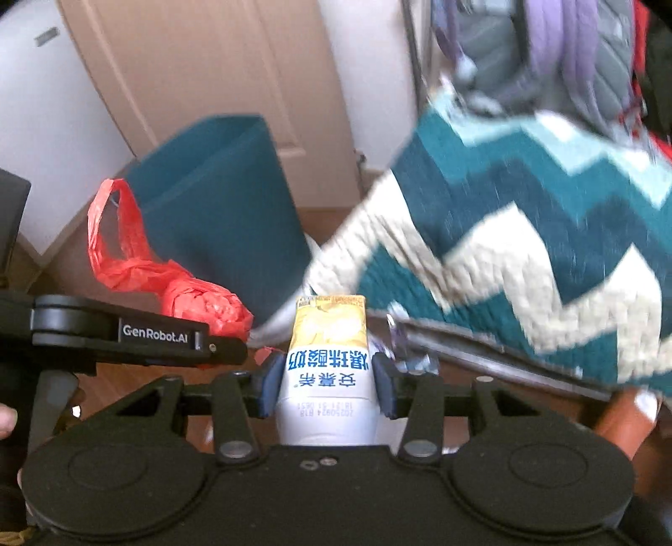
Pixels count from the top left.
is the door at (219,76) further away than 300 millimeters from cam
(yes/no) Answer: yes
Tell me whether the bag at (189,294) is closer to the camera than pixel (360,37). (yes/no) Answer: yes
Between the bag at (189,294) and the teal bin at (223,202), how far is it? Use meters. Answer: 0.171 meters
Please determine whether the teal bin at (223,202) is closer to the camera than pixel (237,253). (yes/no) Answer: yes
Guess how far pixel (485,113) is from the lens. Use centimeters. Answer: 38.2 centimeters
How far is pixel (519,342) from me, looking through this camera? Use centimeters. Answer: 33.0 centimeters
